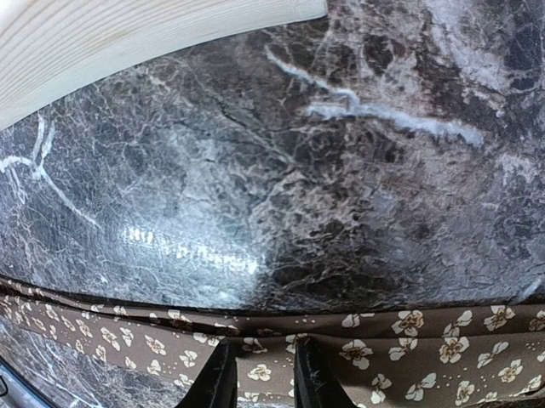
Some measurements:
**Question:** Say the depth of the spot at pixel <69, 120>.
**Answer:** About 9 cm.

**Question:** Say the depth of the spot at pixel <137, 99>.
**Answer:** About 8 cm.

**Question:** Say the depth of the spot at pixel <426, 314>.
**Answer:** About 8 cm.

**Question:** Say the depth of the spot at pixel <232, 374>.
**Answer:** About 8 cm.

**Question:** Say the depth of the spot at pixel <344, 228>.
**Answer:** About 8 cm.

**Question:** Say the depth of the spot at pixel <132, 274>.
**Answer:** About 11 cm.

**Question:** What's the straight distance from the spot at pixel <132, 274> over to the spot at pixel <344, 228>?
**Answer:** About 8 cm.

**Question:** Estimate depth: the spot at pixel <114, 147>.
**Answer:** About 9 cm.

